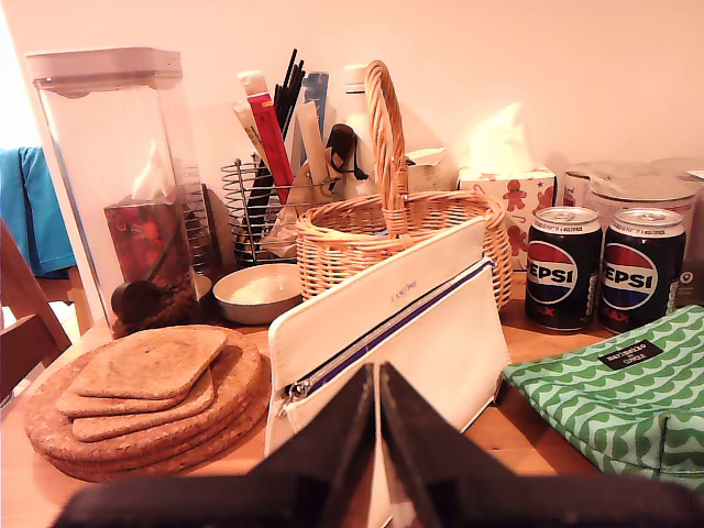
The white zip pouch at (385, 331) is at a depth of 29.3 centimetres.
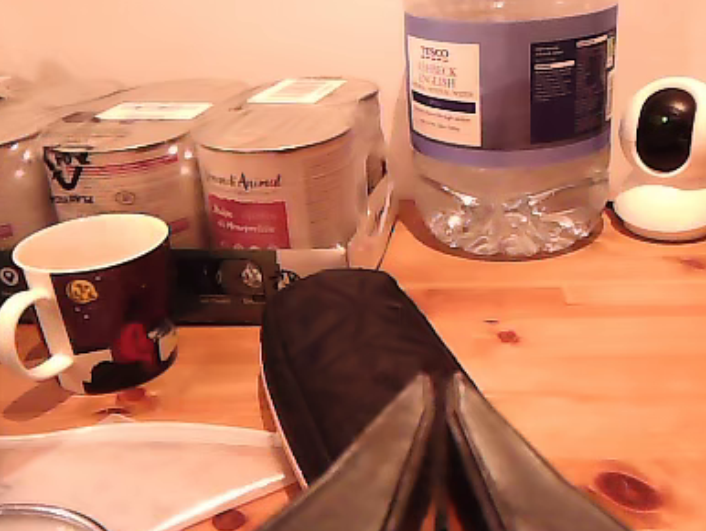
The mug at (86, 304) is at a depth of 45.7 centimetres.
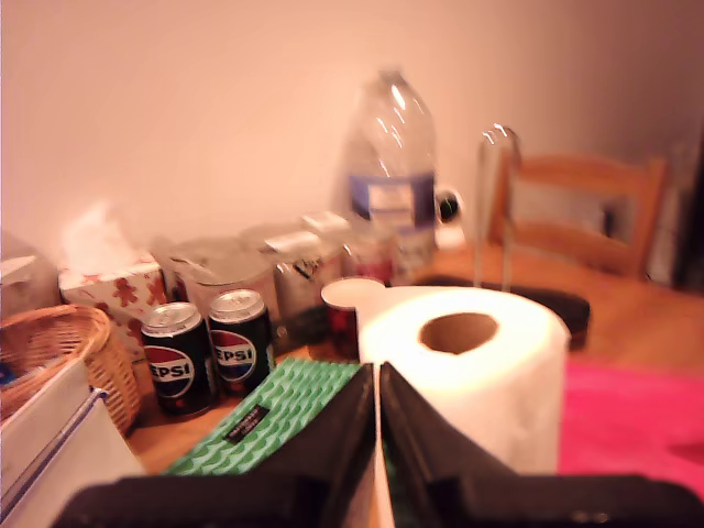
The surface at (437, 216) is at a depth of 90.1 centimetres.
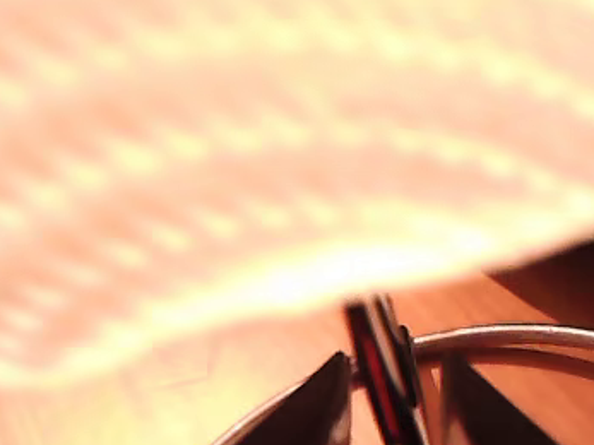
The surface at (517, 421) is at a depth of 10.1 centimetres.
